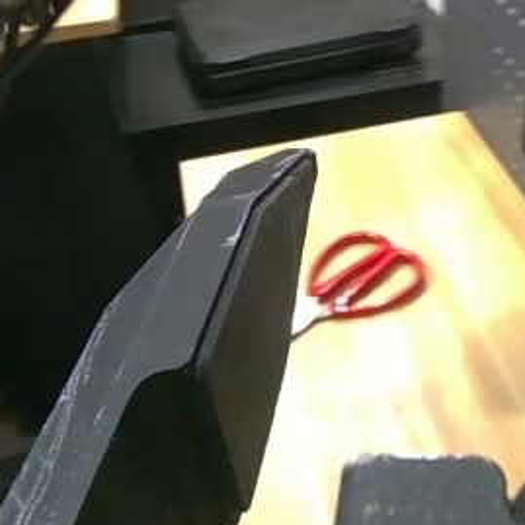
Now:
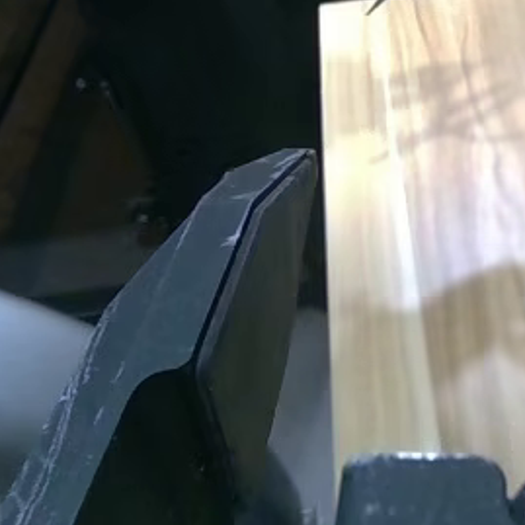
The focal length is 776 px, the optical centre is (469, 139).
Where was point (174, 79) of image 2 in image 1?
[19, 241]
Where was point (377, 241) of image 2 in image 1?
hidden
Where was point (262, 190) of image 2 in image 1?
on the gripper
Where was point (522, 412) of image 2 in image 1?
hidden
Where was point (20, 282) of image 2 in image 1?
out of view
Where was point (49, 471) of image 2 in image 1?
on the gripper
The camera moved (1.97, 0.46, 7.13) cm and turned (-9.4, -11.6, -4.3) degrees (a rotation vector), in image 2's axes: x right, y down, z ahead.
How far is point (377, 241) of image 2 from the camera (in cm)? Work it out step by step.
Same point in image 1: hidden, so can't triangulate
Depth ≈ 49.1 cm
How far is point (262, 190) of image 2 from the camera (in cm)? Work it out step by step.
Same point in image 1: it moves with the camera, so can't triangulate
Depth ≈ 10.4 cm
